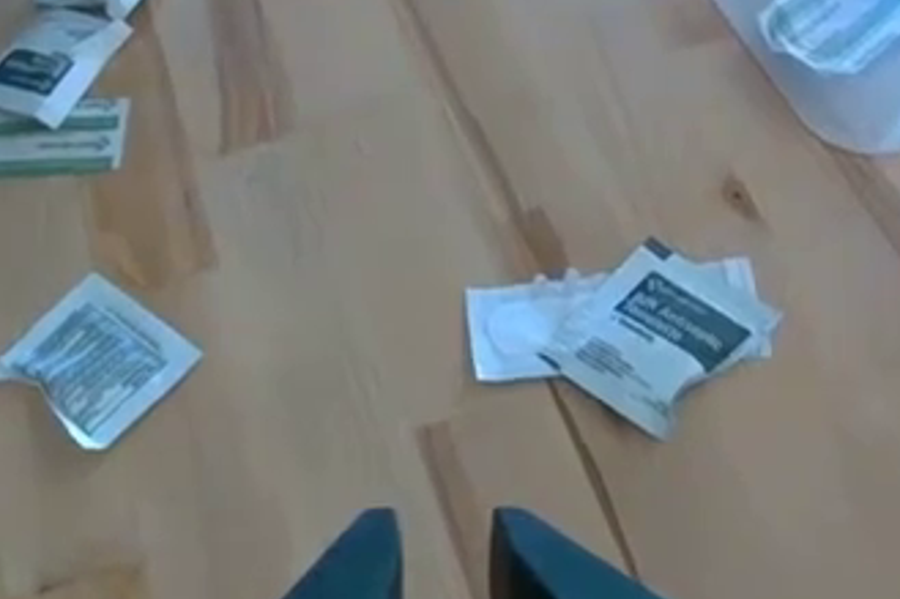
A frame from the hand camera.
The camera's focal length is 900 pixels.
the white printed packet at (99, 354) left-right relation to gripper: left
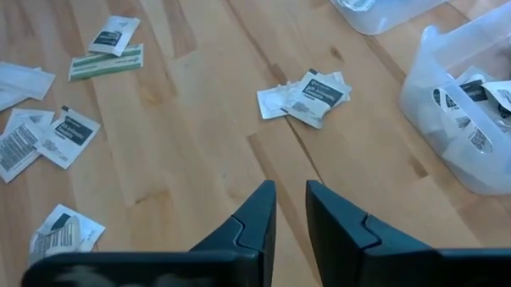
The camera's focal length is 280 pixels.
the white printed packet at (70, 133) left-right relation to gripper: left
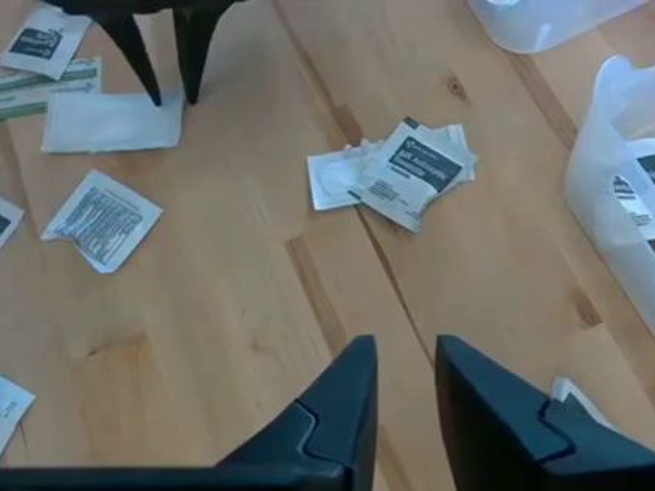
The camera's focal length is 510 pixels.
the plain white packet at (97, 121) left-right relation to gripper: left
